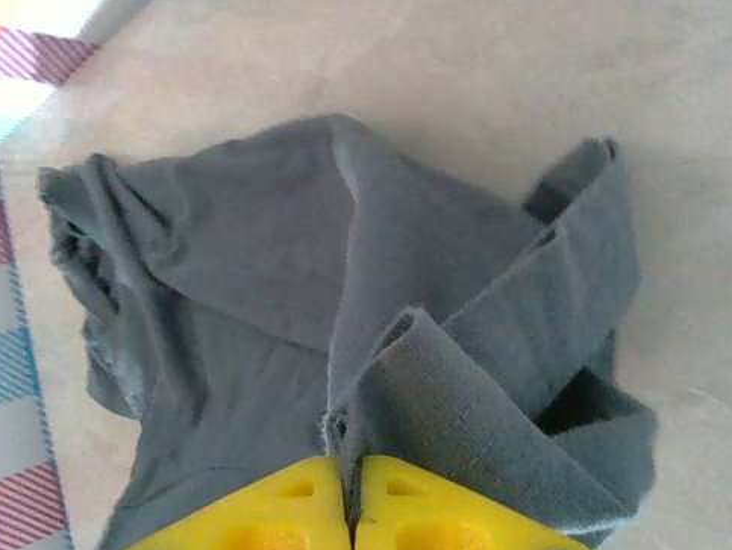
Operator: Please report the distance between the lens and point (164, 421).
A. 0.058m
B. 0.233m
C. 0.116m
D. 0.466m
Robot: D.
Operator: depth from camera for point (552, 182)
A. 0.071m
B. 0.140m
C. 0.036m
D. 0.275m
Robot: D.
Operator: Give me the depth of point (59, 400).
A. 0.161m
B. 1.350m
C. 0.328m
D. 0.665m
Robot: D.
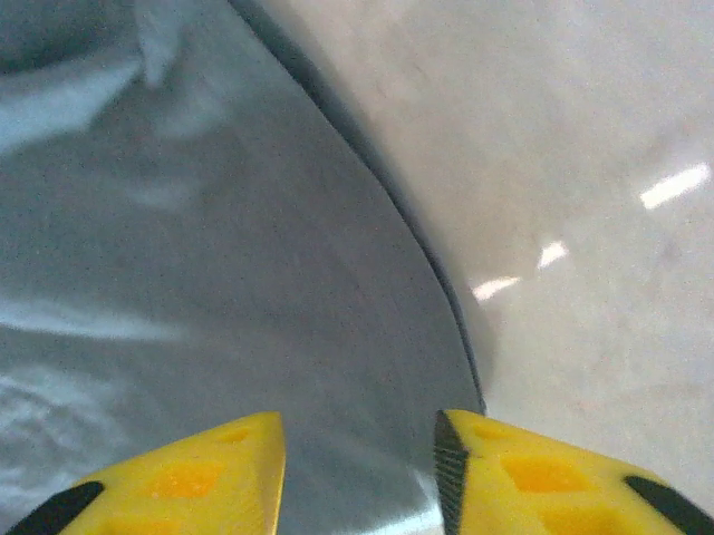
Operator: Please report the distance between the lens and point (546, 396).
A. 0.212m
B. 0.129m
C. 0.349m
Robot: B.
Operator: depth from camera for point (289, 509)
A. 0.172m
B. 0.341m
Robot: A.
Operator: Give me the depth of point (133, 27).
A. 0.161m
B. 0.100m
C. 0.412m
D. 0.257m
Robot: B.
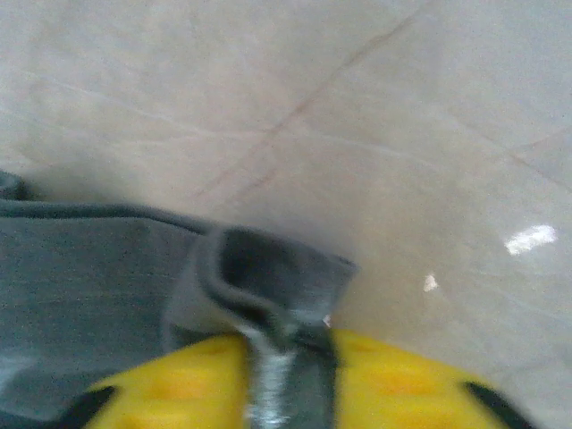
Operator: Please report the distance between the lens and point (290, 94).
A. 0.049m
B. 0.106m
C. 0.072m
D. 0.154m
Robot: C.
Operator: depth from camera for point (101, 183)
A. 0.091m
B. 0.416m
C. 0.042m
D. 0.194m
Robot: A.
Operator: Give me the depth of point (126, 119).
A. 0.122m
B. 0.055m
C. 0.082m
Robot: C.
